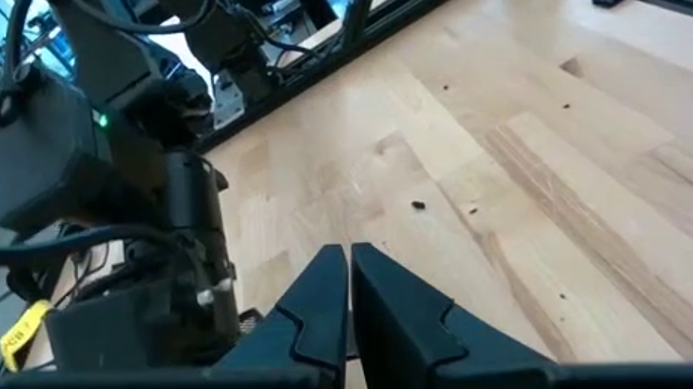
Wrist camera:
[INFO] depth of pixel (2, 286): 2.876 metres
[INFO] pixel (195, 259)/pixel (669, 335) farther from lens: Pixel (669, 335)
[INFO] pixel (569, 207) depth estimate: 0.328 metres
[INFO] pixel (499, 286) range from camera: 0.311 metres
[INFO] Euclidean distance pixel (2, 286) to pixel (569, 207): 3.504 metres
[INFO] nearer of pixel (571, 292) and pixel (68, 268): Pixel (571, 292)
